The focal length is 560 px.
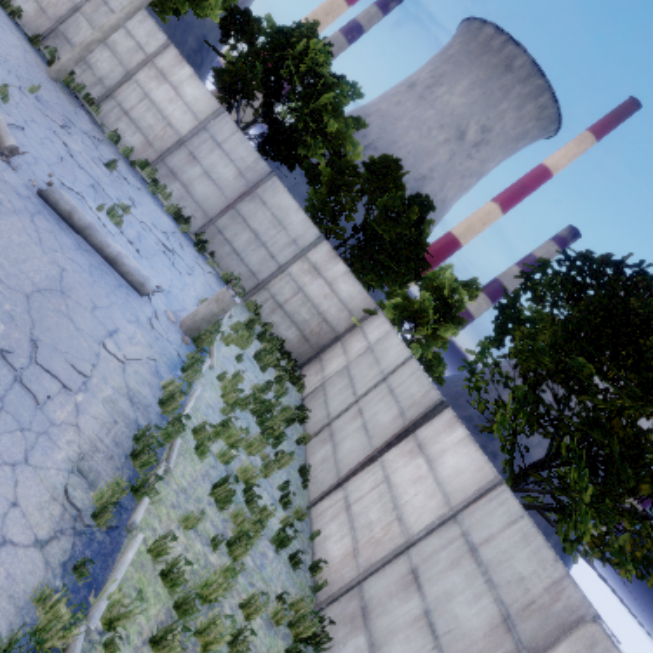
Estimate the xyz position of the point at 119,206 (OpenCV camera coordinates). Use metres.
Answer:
(-5.02, -2.94, 12.77)

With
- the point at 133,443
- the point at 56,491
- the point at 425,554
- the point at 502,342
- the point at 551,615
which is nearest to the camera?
the point at 56,491

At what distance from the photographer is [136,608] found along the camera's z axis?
18.7 feet

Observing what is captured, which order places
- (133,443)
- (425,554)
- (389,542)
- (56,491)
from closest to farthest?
(56,491)
(133,443)
(425,554)
(389,542)

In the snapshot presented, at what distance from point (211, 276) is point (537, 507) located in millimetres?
11242

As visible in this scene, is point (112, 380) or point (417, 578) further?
point (417, 578)

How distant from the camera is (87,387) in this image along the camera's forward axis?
7.80m

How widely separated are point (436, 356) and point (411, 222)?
5.34m

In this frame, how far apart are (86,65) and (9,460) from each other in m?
16.7

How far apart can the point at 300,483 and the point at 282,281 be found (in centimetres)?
864

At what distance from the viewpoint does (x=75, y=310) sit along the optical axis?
8764 mm

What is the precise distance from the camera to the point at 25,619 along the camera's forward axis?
16.2 ft

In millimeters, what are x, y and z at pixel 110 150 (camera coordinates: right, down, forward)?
(-7109, -5804, 17056)

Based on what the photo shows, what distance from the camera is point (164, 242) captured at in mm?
15499

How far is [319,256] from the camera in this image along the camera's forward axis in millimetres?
20078

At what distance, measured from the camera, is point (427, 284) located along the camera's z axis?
2168cm

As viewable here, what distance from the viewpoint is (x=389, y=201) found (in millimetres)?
21790

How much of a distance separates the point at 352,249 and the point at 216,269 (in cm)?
675

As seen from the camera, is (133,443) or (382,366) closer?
(133,443)

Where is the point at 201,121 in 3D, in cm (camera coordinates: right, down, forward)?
(-445, -730, 1846)

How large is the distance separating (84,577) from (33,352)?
9.57 ft

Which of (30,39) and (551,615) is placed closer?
(551,615)

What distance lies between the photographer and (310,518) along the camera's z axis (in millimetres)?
12443
